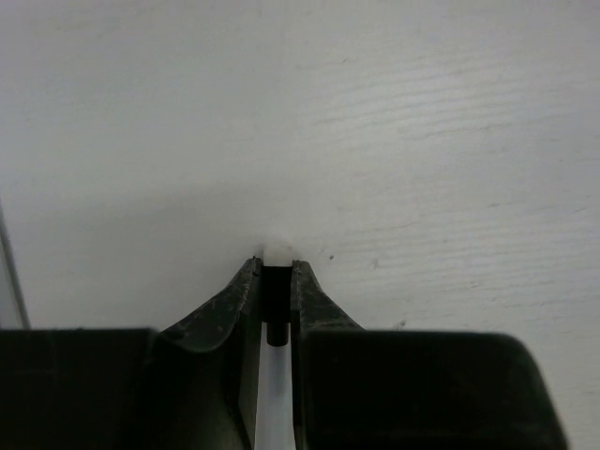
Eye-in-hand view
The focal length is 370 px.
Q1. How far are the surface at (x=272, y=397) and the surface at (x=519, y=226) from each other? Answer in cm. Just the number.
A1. 12.5

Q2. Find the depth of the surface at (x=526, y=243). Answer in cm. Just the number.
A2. 15.1

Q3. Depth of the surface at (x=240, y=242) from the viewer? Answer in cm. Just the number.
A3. 15.0

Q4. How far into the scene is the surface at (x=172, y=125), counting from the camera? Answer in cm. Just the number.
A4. 14.4

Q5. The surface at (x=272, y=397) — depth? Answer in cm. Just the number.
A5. 15.4

